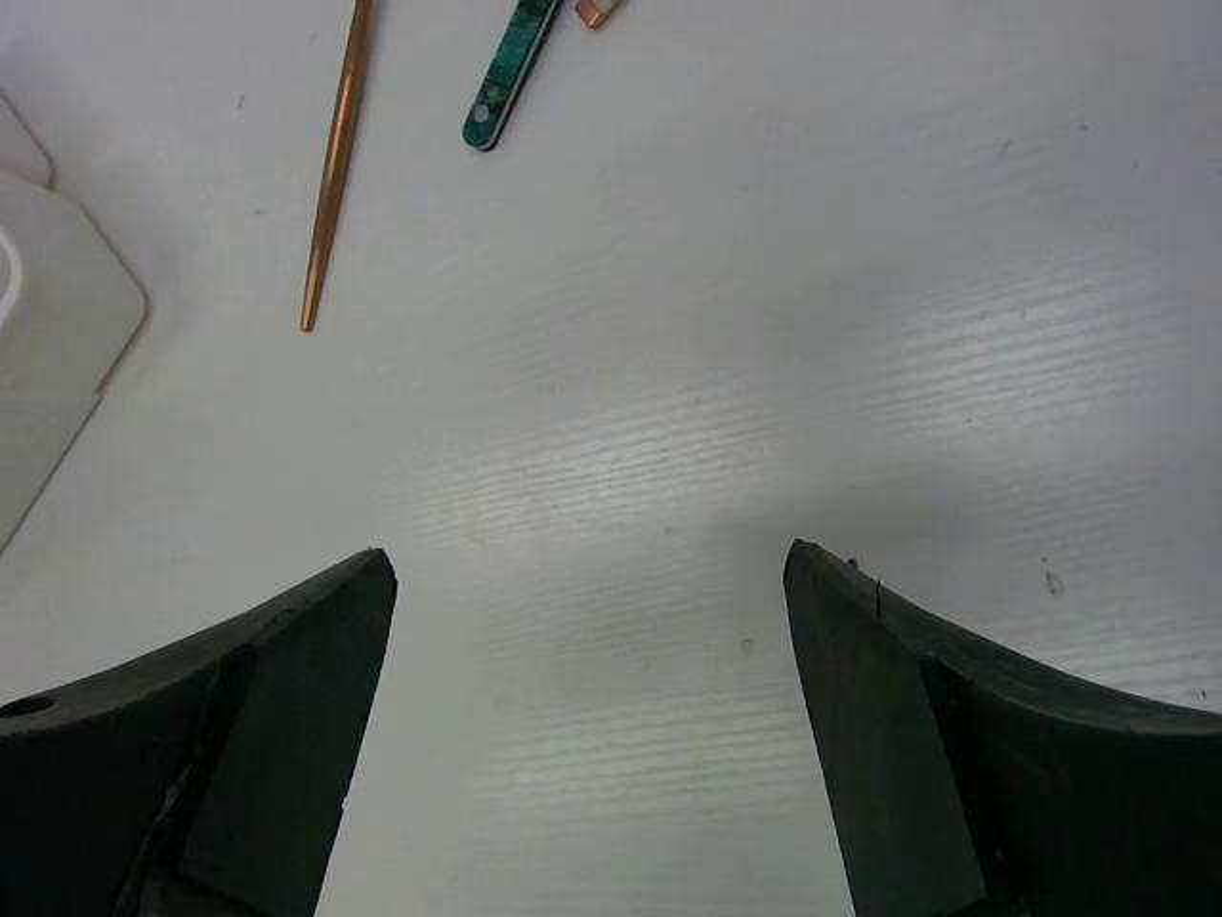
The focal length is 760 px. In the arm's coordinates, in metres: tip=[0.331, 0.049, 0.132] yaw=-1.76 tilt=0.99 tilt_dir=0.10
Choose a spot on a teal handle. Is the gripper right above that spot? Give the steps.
Teal handle: at (516, 56)
Spot straight below the gripper: (733, 536)
Offset right in the image ≈ -0.067 m
Offset up in the image ≈ 0.169 m
Image right, in the arm's axes = (cos(yaw), sin(yaw)) = (cos(-1.76), sin(-1.76)) = (-0.188, -0.982)
Image up, in the arm's axes = (-sin(yaw), cos(yaw)) = (0.982, -0.188)
Move = offset right · image right + offset up · image up = -0.067 · (-0.188, -0.982) + 0.169 · (0.982, -0.188) = (0.179, 0.034) m
Target = tip + move = (0.331, 0.049) + (0.179, 0.034) = (0.510, 0.083) m
Distance to move = √(0.179² + 0.034²) = 0.182 m
Lined up (within 0.02 m)? 0.182 ≥ 0.02, so no
